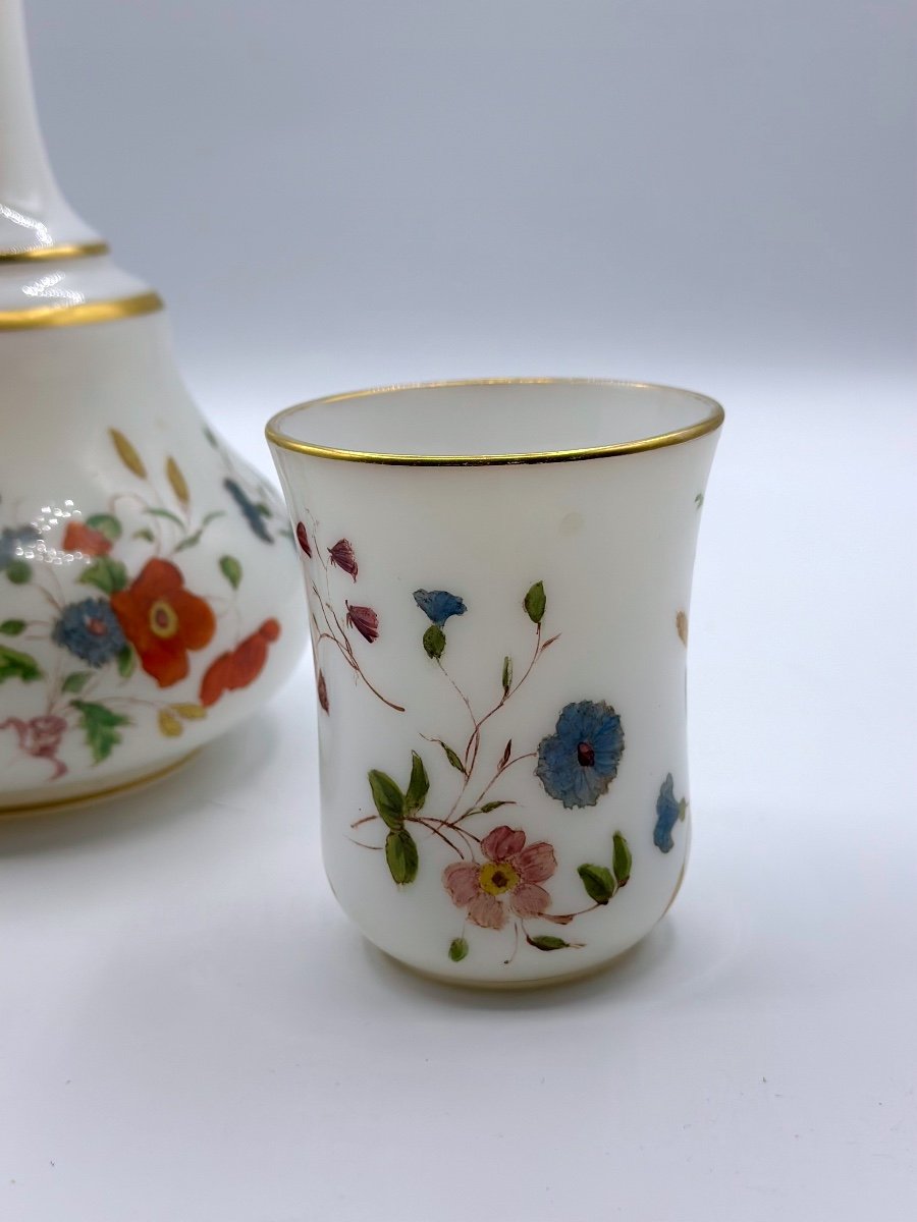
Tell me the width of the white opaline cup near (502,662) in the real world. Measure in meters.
0.060 m

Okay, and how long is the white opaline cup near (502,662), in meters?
0.098 m

